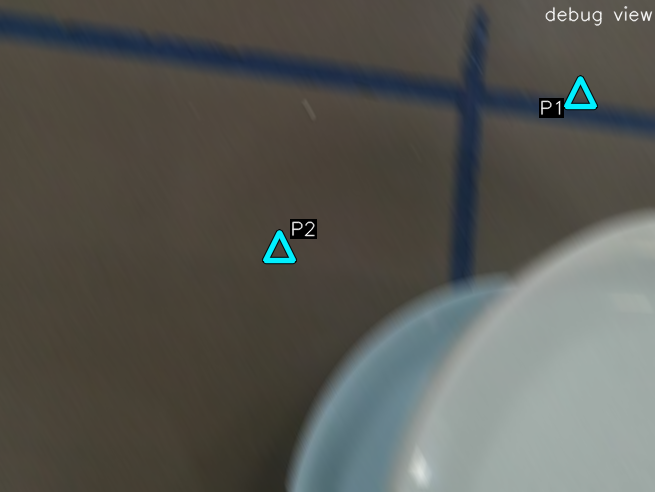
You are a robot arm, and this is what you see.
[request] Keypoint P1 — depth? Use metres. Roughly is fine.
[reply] about 0.26 m
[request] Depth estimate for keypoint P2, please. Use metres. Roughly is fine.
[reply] about 0.23 m
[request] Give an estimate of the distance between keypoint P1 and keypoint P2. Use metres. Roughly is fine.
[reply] about 0.15 m
